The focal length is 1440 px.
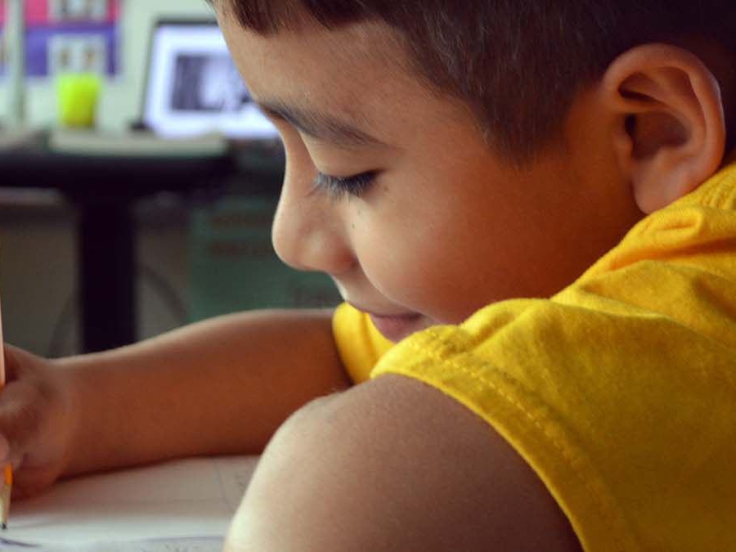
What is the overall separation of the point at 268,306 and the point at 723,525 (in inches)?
106

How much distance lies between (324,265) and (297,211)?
23mm

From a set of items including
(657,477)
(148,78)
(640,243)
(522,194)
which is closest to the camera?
(657,477)

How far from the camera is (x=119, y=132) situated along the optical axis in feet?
9.48

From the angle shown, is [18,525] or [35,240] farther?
[35,240]

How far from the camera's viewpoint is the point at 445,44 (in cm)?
45

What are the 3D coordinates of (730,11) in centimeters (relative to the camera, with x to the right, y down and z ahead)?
(12, -8, 47)

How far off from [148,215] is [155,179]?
0.88 meters

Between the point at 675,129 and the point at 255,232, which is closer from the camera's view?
the point at 675,129

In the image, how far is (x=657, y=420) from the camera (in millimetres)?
316

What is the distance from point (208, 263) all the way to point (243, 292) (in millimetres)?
101

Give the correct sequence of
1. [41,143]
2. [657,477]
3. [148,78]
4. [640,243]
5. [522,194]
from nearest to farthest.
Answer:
[657,477]
[640,243]
[522,194]
[41,143]
[148,78]

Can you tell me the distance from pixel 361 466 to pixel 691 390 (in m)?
0.07

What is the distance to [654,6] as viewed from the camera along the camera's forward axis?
451mm

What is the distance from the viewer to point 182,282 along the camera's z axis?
10.9 feet

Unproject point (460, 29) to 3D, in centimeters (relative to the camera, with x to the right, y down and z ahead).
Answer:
(3, -8, 45)

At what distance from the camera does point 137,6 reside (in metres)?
3.24

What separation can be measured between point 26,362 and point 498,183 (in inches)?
11.3

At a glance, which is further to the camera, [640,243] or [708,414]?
[640,243]

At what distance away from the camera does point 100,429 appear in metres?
0.66

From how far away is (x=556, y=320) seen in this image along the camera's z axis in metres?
0.33

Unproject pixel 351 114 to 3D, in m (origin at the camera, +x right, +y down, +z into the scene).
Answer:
(-0.01, -0.05, 0.46)

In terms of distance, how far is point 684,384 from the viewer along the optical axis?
0.32 metres
